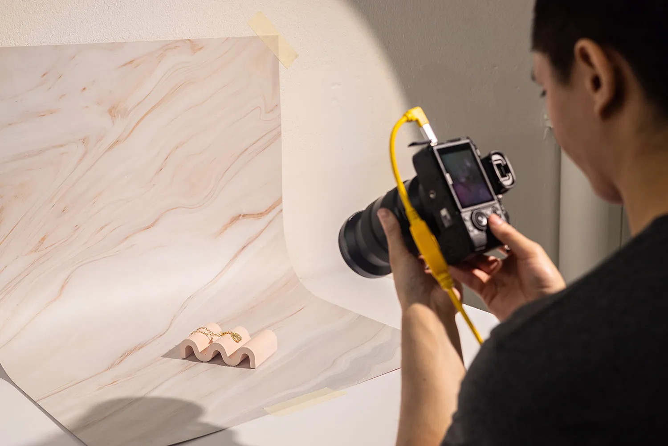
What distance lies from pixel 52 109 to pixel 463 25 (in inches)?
51.3

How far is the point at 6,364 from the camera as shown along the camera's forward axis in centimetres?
146

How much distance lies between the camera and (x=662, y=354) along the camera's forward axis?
16.6 inches

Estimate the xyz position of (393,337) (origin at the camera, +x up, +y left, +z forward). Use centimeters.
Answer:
(-28, -14, 150)

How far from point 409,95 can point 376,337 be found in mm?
881

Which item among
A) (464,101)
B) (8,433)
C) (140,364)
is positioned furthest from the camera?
(464,101)

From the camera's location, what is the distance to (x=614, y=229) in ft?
6.95

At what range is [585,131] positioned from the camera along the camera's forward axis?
606 mm

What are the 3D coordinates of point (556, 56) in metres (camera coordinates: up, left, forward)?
(0.16, -0.22, 0.60)

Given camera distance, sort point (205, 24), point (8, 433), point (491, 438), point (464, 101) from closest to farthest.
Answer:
point (491, 438) < point (8, 433) < point (205, 24) < point (464, 101)

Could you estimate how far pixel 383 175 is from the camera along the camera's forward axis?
2.09 meters

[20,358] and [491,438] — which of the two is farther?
[20,358]

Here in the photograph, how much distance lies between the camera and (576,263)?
2.23 metres

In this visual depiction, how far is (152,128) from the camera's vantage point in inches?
68.3

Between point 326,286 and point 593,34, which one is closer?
point 593,34

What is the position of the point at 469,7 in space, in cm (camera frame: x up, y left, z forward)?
(72, -45, 206)

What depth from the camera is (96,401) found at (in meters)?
1.26

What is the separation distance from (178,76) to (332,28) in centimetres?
50

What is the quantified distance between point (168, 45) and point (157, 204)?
445 mm

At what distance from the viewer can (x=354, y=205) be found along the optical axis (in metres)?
2.07

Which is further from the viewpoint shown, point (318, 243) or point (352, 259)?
point (318, 243)

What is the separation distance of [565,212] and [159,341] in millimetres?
1503

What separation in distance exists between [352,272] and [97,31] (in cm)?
104
